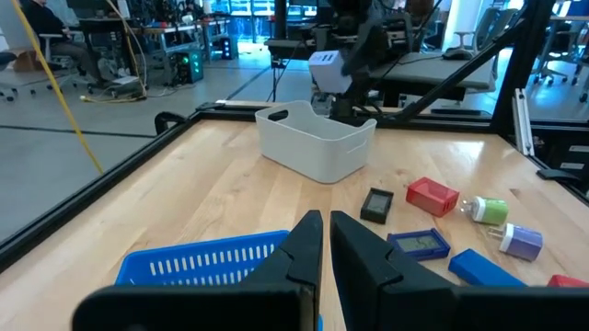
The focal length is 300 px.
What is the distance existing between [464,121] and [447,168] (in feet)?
0.837

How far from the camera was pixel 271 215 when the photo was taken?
421 millimetres

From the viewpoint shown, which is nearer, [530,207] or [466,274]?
[466,274]

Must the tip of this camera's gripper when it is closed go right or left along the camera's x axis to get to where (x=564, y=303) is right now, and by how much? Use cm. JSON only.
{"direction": "right", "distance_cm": 2.2}

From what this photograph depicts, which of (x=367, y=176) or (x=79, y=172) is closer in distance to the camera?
(x=367, y=176)

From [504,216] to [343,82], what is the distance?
0.927 ft

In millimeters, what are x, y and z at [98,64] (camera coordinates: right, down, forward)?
(-2552, -1341, 3801)

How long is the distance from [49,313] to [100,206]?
183mm

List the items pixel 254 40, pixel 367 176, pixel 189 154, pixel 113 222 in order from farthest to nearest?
pixel 254 40 > pixel 189 154 > pixel 367 176 > pixel 113 222

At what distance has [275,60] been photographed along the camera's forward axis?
3.953ft

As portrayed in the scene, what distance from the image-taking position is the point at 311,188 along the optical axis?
1.593ft

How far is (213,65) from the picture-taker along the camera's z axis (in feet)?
17.338

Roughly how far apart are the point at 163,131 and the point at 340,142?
471 mm

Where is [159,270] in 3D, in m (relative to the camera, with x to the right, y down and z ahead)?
(-0.132, 0.098, 0.285)

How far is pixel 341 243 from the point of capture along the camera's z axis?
86 millimetres

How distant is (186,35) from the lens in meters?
4.665

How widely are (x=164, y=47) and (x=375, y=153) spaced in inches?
180.54

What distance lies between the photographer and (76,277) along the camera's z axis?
32.2 centimetres

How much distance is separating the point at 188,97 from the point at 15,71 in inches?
105.82

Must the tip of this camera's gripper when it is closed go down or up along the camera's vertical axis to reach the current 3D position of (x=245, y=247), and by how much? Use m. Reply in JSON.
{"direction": "down", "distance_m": 0.060}

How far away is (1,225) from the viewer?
1695mm

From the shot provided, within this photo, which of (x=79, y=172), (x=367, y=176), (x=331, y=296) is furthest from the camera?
(x=79, y=172)

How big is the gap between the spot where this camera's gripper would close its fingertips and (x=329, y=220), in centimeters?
30.6

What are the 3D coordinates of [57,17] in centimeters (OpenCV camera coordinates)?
(-287.1, -181.0, 353.6)

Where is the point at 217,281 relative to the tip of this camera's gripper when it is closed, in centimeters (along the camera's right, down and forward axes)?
(-9.1, 9.6, 19.3)

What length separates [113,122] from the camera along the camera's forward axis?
10.477 feet
